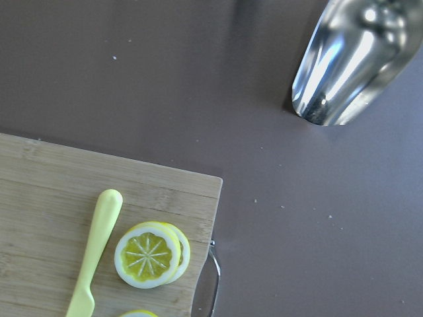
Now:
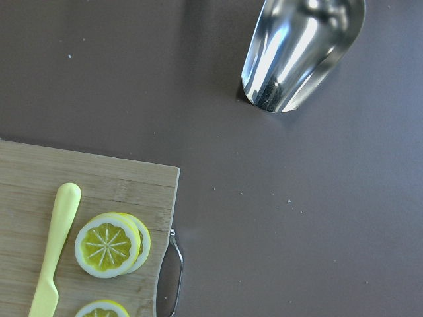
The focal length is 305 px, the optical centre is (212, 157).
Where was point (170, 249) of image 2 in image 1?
[208, 261]
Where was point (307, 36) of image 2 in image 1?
[362, 51]
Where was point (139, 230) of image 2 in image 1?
[180, 241]
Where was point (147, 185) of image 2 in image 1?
[189, 195]
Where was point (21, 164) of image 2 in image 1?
[61, 167]
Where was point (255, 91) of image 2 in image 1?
[304, 103]
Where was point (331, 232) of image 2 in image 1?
[370, 251]
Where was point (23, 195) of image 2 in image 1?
[62, 199]
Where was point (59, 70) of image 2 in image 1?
[102, 70]
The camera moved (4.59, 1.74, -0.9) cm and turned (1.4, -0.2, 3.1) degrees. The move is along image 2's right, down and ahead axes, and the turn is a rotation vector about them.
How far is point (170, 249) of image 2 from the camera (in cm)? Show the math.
In image 1: (208, 261)
Lens distortion: small
Without the rotation = (208, 261) rotated by (-1.4, 0.2, -3.1) degrees = (215, 269)
Disparity in x = 215 − 170 = 45 px
Pixels from centre = 215 − 212 = 3 px
Depth = (focal length × move right − pixels from centre × move ahead) / disparity = (305 × 4.59 − 3 × (-0.9)) / 45 = (1399.95 − (-2.7)) / 45 = 1402.65 / 45 = 31.2 cm
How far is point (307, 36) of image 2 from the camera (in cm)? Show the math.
In image 1: (362, 51)
Lens distortion: small
Without the rotation = (362, 51) rotated by (-1.4, 0.2, -3.1) degrees = (356, 51)
Disparity in x = 356 − 307 = 49 px
Pixels from centre = 356 − 212 = 144 px
Depth = (focal length × move right − pixels from centre × move ahead) / disparity = (305 × 4.59 − 144 × (-0.9)) / 49 = (1399.95 − (-129.6)) / 49 = 1529.55 / 49 = 31.2 cm
